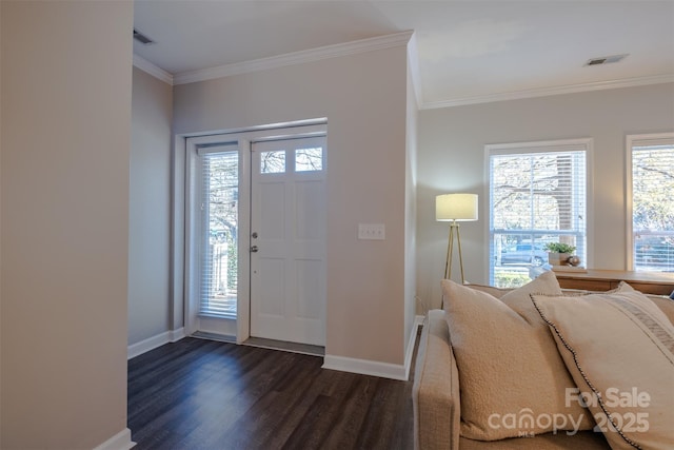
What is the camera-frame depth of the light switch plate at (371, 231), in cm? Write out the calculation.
Opposite edges: (357, 231), (385, 232)
Actual size across the view ≈ 23.0 cm
Apparent size = √((385 - 357)² + (232 - 231)²) = 28 px
Focal length ≈ 290 px
Depth = focal length · actual size / apparent size = 290 · 23.0 / 28 = 238.2 cm
